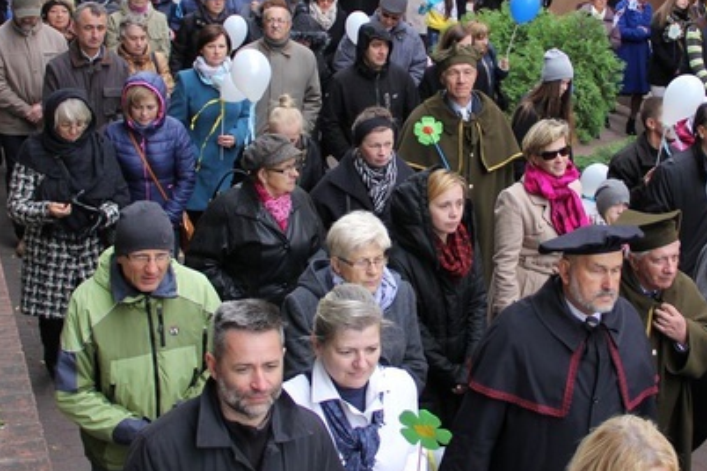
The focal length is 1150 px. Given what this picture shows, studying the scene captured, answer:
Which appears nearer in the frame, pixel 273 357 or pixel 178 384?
pixel 273 357

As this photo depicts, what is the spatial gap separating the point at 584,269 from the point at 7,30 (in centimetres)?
621

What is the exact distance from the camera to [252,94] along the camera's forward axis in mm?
7723

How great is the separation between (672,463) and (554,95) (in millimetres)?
4616

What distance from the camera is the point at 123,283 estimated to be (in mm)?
4377

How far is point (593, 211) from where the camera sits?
6147 millimetres

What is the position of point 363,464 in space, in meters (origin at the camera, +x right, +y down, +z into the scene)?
(0.04, 0.77, 3.90)

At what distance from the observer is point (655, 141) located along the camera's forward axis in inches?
271

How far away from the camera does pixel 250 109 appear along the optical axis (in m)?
7.99

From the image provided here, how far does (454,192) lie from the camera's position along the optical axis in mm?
5203

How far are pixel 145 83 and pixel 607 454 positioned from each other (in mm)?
4226

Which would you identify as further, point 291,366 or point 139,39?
point 139,39

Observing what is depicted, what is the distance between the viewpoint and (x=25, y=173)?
20.4ft

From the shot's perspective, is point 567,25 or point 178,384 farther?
point 567,25

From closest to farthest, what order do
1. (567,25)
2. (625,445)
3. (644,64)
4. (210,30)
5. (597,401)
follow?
1. (625,445)
2. (597,401)
3. (210,30)
4. (567,25)
5. (644,64)

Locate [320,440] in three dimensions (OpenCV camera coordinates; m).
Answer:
(-0.09, 0.62, 3.53)

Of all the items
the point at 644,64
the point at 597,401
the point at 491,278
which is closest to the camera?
the point at 597,401

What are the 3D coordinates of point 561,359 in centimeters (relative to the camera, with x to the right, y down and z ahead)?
(75, 44, 410)

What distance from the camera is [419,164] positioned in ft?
23.2

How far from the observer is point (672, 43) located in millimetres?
12103

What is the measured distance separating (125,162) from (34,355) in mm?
1415

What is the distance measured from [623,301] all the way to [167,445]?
5.99ft

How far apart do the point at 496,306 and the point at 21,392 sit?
226cm
